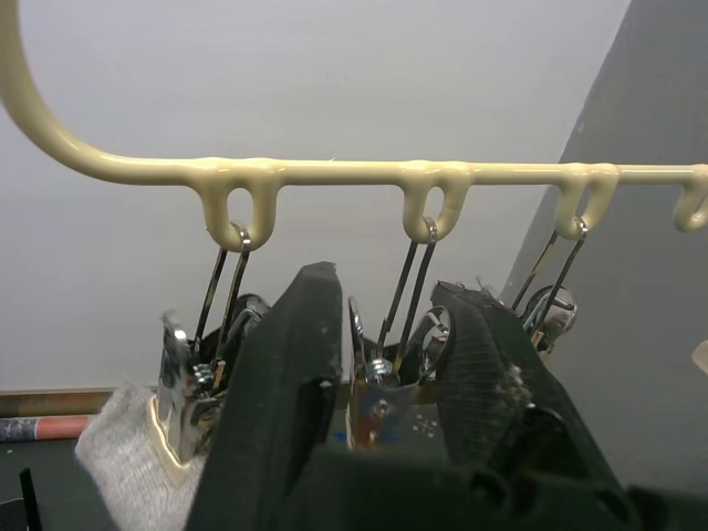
Q: How far is the spot at (245, 429) from me, looking through this camera (mm)?
A: approximately 66 millimetres
Q: Compare the depth of the spot at (562, 410) and the spot at (173, 70); which is closer to the camera?
A: the spot at (562, 410)
Q: Camera distance of the spot at (277, 316) (mm)?
A: approximately 79 millimetres
Q: I need to know: is the spot at (548, 393) over 150 millimetres from the camera? Write 1 for yes and 0 for no.
A: 0
Q: Work out how far the spot at (266, 455) is from the camera's viewpoint. Use mm.
A: approximately 63 millimetres
Q: depth of the spot at (689, 75)
Use mm.
A: approximately 599 millimetres
Q: Please give distance of the spot at (173, 70) from the spot at (689, 75). Use mm.
A: approximately 711 millimetres
